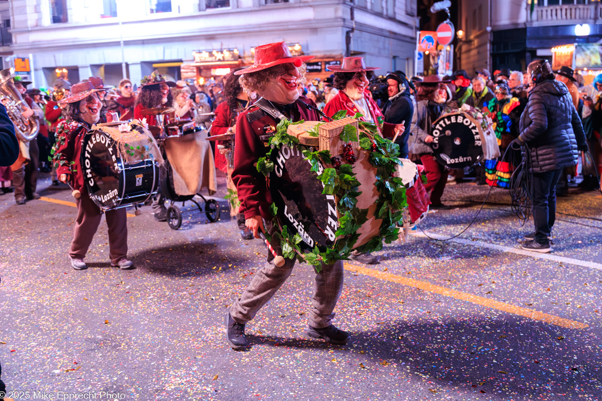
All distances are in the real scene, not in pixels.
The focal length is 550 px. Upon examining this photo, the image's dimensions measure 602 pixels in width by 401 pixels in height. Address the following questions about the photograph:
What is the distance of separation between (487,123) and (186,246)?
14.3 ft

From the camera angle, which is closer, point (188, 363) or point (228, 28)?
point (188, 363)

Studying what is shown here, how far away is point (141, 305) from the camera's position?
476cm

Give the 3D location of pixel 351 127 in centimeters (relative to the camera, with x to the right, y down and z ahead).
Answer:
(28, -41, 306)

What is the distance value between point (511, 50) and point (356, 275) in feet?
97.1

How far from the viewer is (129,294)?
199 inches

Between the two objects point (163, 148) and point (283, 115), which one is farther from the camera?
point (163, 148)

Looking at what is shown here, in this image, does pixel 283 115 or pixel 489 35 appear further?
pixel 489 35

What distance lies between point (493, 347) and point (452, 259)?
2.05 metres

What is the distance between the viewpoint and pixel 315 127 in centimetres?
312

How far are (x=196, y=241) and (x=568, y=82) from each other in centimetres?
587

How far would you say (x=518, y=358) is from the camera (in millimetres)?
3646

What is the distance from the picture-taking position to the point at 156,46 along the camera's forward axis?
29609 millimetres

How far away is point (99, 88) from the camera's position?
6.59m

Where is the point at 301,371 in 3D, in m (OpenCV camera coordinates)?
(0.01, 1.11, 3.55)

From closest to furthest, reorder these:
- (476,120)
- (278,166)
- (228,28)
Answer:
(278,166) < (476,120) < (228,28)

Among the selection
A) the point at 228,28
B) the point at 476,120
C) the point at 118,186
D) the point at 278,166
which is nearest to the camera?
the point at 278,166

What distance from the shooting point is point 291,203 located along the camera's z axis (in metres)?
3.42

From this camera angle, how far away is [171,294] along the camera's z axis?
16.4ft

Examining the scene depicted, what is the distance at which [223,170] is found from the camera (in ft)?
26.3

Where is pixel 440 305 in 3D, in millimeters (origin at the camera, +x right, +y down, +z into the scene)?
(1163, 875, 4590)

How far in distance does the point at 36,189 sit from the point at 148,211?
333 centimetres

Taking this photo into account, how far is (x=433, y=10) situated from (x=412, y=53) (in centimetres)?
1545
